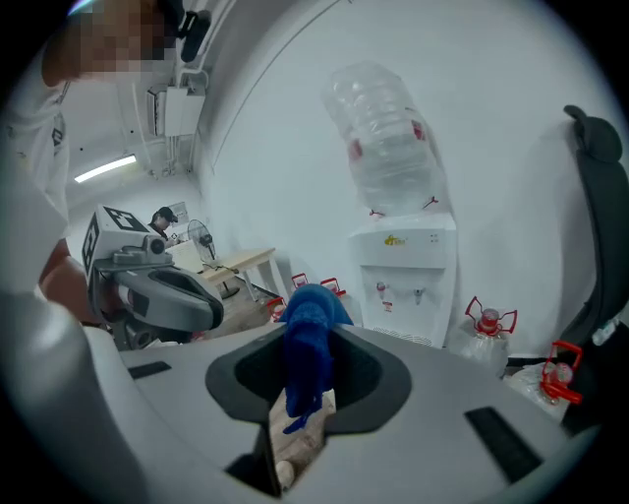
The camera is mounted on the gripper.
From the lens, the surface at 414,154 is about 304 mm away.
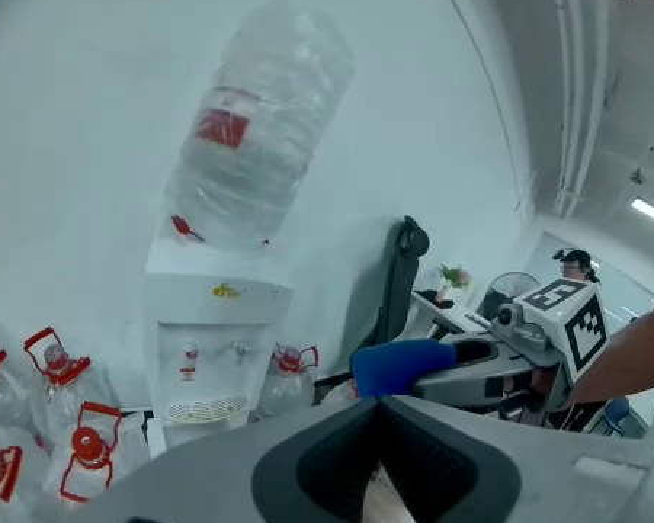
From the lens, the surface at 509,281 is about 2485 mm away.
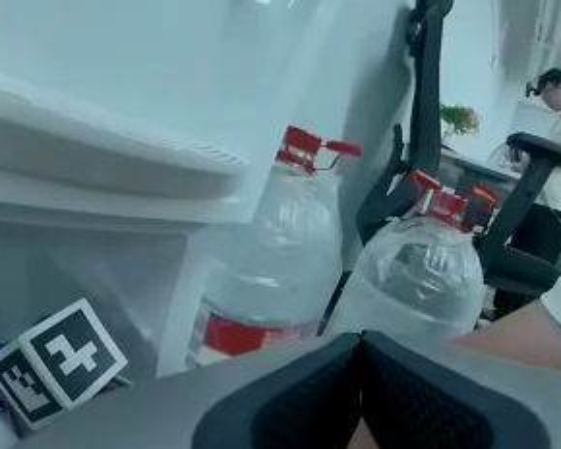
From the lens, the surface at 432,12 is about 587 mm away.
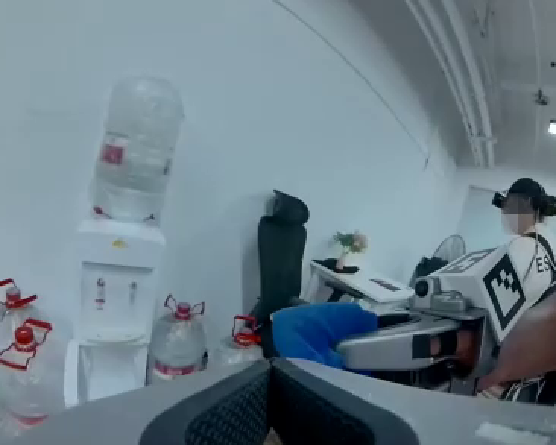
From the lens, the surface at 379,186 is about 1944 mm away.
